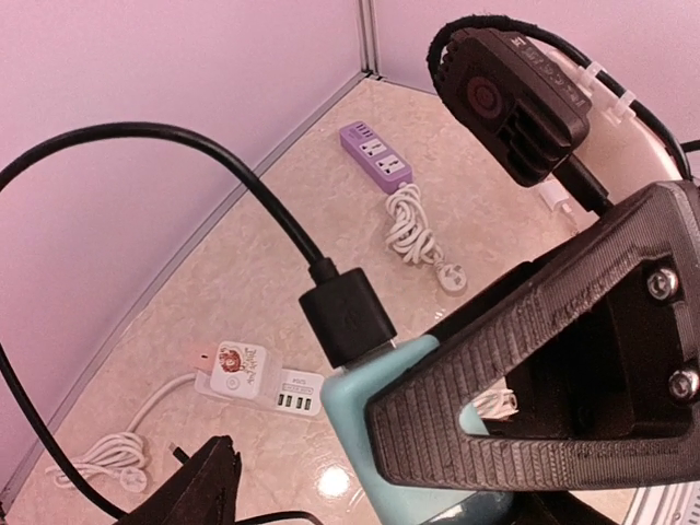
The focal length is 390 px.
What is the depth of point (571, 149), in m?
0.096
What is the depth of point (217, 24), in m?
0.459
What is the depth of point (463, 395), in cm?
5.7
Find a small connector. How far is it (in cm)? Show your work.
Pixel: (346, 314)
Endpoints: (311, 325), (375, 291)
Span in the image = √((375 − 311)² + (325 − 291)²) = 72 px
Real span ≈ 1.5 cm
Depth = focal length × real span / span in the image = 390 × 1.5 / 72 = 8.1 cm
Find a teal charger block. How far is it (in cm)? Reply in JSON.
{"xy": [399, 505], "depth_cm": 6.1}
